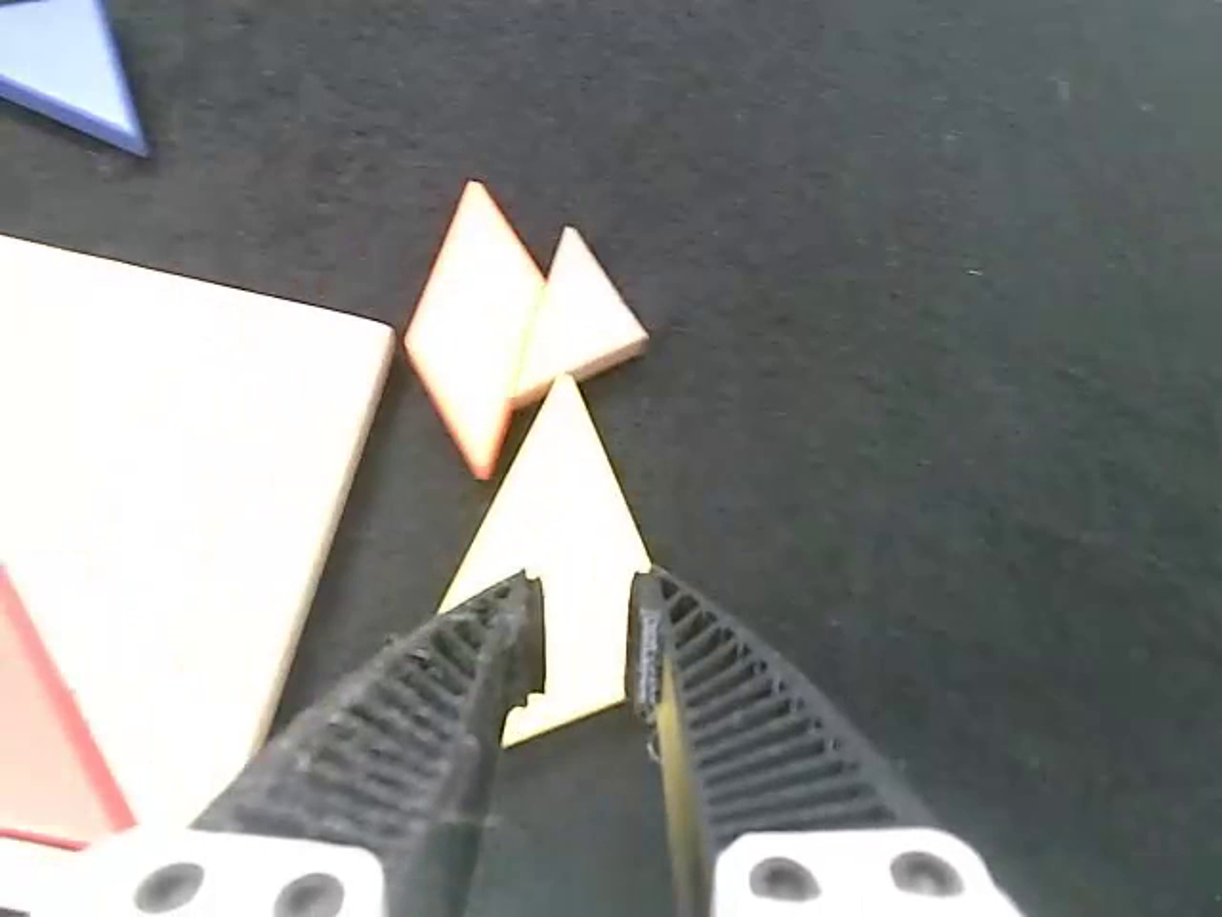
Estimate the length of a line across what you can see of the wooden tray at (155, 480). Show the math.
Actual size ≈ 9.2 cm
Opposite edges: (95, 741), (199, 281)
Size in the image = √((199 − 95)² + (741 − 281)²) = 472 px
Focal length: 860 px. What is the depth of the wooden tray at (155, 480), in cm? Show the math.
Depth = focal length × actual size ÷ size in the image = 860 × 9.2 ÷ 472 = 16.8 cm
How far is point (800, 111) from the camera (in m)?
0.23
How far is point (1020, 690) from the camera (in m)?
0.18
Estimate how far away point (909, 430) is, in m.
0.20
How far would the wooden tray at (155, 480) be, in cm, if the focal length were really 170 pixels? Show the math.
Depth = focal length × actual size ÷ size in the image = 170 × 9.2 ÷ 472 = 3.3 cm
